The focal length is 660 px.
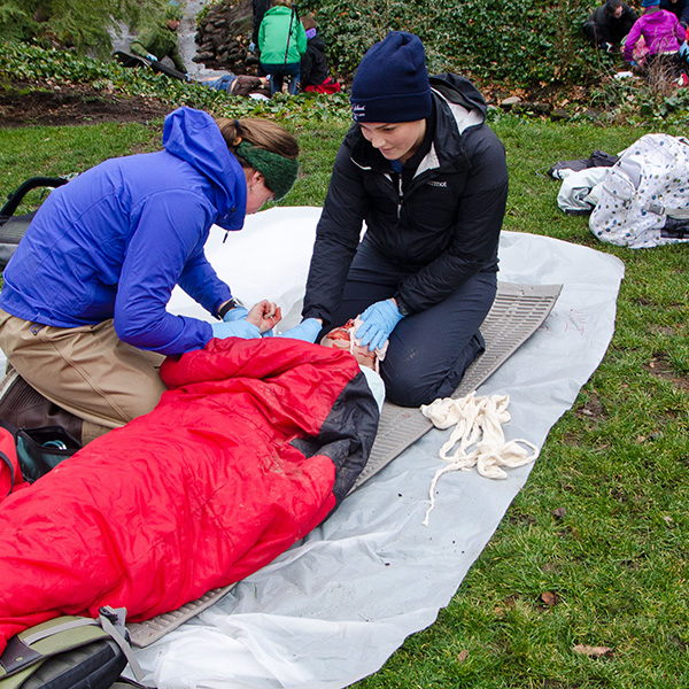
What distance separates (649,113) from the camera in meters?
7.65

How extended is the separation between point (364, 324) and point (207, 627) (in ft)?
5.41

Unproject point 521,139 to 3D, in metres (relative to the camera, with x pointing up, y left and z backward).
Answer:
(2.10, -1.81, -6.74)

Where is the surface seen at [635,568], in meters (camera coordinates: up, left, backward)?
(-0.80, -1.04, -2.35)

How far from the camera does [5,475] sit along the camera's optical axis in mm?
2240

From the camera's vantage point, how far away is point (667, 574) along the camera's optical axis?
231cm

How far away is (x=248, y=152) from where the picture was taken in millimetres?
2658

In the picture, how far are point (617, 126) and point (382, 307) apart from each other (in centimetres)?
550

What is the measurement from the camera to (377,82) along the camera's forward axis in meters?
2.68

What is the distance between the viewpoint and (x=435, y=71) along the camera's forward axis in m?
11.6

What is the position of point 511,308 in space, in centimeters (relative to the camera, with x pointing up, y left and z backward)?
(22, -101, -397)

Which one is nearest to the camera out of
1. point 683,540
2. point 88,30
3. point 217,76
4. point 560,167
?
point 683,540

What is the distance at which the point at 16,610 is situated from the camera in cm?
175

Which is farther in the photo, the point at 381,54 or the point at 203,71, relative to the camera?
the point at 203,71

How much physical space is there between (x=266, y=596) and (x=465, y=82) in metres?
2.52

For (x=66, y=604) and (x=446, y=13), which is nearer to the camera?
(x=66, y=604)

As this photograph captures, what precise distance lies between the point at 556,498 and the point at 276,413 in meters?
1.18

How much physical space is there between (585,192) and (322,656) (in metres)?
4.25

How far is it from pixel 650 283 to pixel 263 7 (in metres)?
7.88

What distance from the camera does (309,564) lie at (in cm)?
241

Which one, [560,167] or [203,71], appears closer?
[560,167]

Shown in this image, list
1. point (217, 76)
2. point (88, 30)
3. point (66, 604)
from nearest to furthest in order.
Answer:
1. point (66, 604)
2. point (88, 30)
3. point (217, 76)

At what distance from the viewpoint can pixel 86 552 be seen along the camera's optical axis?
1.88 m
